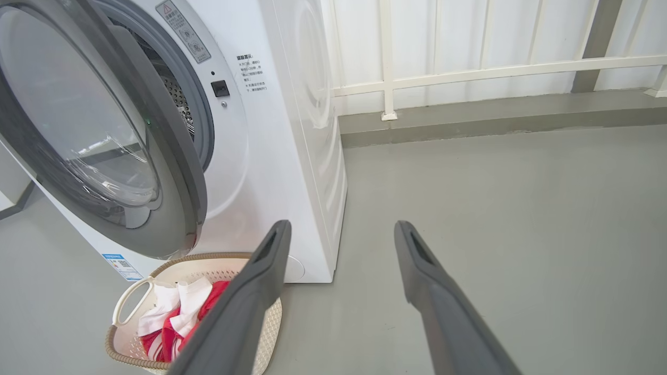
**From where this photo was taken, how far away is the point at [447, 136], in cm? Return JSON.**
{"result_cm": 134.6}

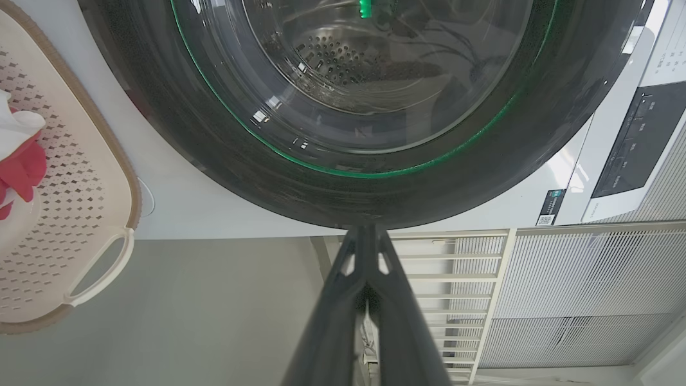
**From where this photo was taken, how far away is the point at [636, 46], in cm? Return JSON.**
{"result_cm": 33.8}

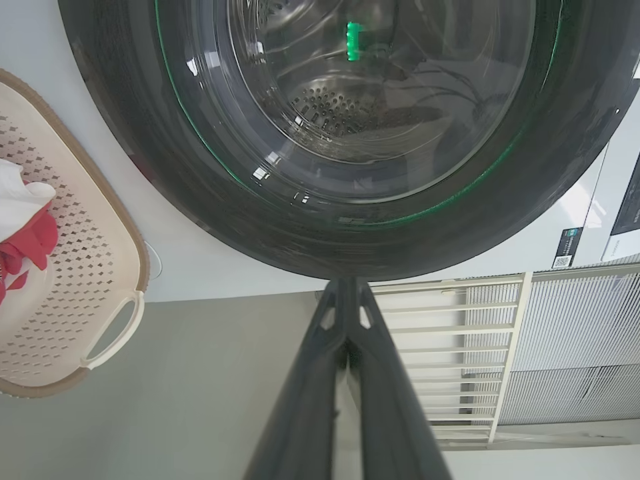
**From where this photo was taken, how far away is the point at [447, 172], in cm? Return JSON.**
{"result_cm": 39.3}

